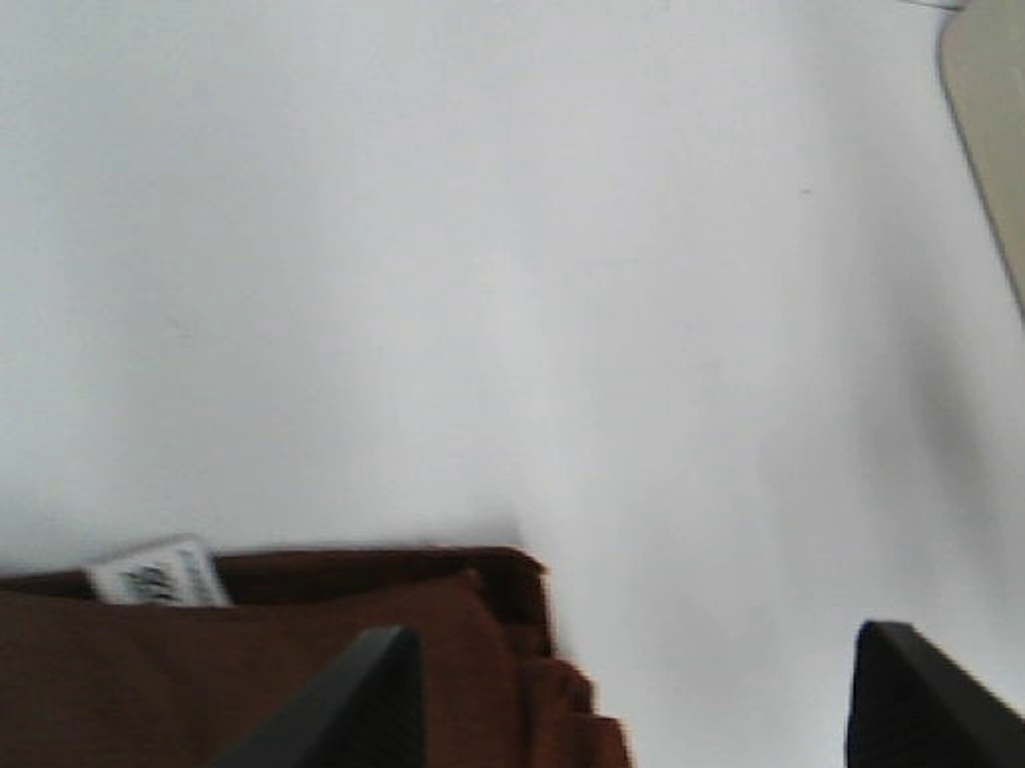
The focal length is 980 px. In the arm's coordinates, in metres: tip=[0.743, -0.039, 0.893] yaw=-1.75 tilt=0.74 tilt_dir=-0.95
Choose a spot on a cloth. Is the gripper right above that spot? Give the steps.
Cloth: at (122, 697)
Where the gripper would land: (304, 631)
Gap right in the picture ≈ -0.040 m
Gap up in the picture ≈ -0.011 m
Picture right, in the arm's axes = (cos(yaw), sin(yaw)) = (cos(-1.75), sin(-1.75)) = (-0.178, -0.984)
Picture up, in the arm's axes = (-sin(yaw), cos(yaw)) = (0.984, -0.178)
Move = gap right * picture right + gap up * picture up = -0.040 * (-0.178, -0.984) + (-0.011) * (0.984, -0.178) = (-0.004, 0.041) m
New position = tip + move = (0.743, -0.039) + (-0.004, 0.041) = (0.739, 0.002) m
Length of the move = sqrt((-0.004)^2 + 0.041^2) = 0.041 m
Lined up (within 0.02 m)? 0.041 >= 0.02, so no
